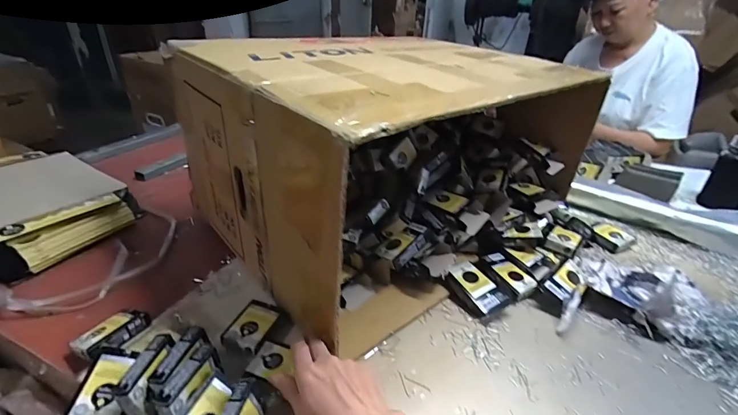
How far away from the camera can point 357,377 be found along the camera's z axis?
0.358 meters

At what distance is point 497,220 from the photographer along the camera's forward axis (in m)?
0.645

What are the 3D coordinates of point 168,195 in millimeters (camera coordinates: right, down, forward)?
(-442, -27, 805)

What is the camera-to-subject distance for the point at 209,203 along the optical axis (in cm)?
64.7

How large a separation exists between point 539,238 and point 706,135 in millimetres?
2213

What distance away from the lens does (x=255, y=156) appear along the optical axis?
0.431 metres

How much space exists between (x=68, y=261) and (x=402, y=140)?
0.603 m

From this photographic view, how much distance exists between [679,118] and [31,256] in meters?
1.575

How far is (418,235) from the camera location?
1.879 feet

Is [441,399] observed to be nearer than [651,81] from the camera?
Yes

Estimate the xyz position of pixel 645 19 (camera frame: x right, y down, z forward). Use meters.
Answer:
(0.820, -0.559, 1.083)

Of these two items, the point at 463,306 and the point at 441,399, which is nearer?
the point at 441,399

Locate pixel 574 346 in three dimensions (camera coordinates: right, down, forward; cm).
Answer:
(28.0, 19.0, 49.7)

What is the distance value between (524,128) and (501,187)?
0.155 metres

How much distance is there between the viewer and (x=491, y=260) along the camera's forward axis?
0.607 metres

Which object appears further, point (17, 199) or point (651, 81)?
point (651, 81)

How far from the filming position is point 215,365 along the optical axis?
0.407 metres

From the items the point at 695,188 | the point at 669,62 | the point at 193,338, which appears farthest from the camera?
the point at 669,62

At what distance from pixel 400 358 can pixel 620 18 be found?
124.0cm

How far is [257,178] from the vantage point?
445mm

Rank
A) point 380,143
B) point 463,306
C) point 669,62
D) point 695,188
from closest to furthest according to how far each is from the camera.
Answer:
point 463,306
point 380,143
point 695,188
point 669,62

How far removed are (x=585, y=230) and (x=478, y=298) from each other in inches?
11.93

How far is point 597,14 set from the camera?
1107 millimetres
